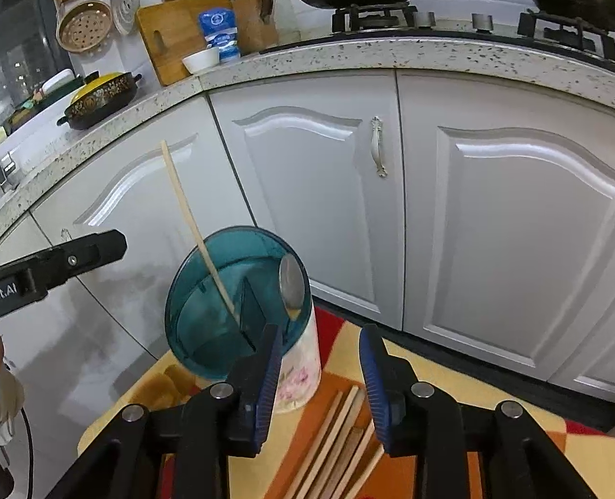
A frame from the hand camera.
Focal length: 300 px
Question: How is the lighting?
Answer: Bright and fairly even

Question: From the camera's point of view, which is nearer: point (x=234, y=492) or point (x=371, y=353)?
Answer: point (x=371, y=353)

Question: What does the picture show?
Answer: A black gripper is over a table with a teal-lined container holding utensils and several sticks beside it, in a kitchen with white cabinets and a speckled countertop.

Question: Which is nearer to the camera, would you say: point (x=114, y=274) or the metal spoon seen at (x=291, y=285)?
Answer: the metal spoon seen at (x=291, y=285)

Question: If you measured from the camera, how much farther would point (x=414, y=38) be than point (x=275, y=484) (centimetres)?
Answer: 9.4 centimeters

Question: What is the range offset of point (x=121, y=163) behind point (x=212, y=417) (centimetres)?
Answer: 43.4 centimeters

